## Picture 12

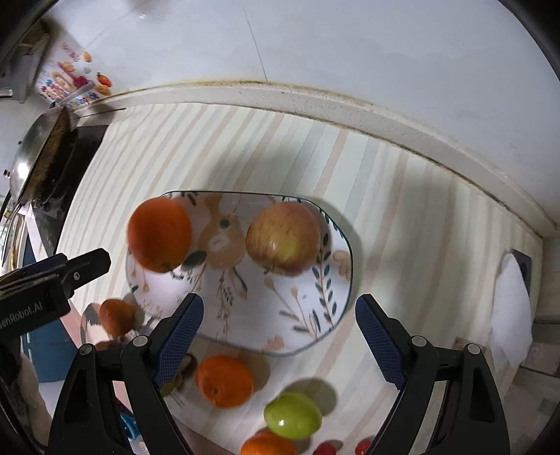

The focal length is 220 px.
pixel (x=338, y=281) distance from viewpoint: 7.6 inches
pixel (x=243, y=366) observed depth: 7.4 inches
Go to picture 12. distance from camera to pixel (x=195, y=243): 9.6 inches
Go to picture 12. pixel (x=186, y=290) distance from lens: 9.1 inches
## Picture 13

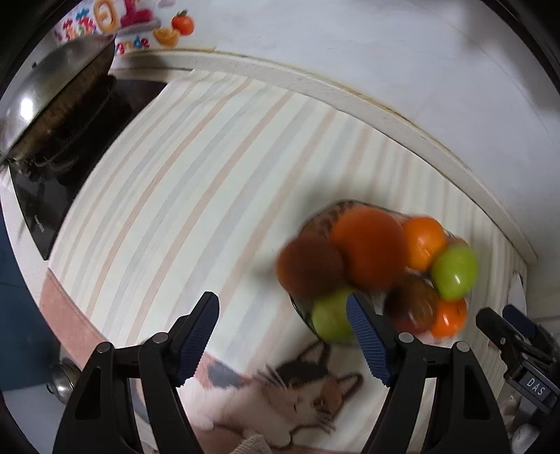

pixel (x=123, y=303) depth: 7.8 inches
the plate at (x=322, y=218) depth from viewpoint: 8.6 inches
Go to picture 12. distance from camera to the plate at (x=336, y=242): 7.9 inches
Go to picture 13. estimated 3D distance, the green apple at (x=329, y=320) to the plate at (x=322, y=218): 4.1 inches
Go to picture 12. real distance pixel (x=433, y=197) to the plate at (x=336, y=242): 5.7 inches
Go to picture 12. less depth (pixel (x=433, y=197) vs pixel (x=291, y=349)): pixel (x=291, y=349)
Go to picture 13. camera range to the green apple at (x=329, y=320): 6.2 inches
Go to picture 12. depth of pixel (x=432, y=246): 8.0 inches
